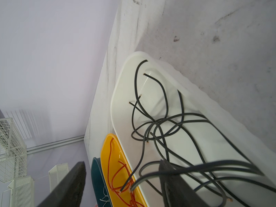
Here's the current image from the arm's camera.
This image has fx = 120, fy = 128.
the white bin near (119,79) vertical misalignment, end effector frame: up by 2.1 cm
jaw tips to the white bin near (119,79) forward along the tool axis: 15.2 cm
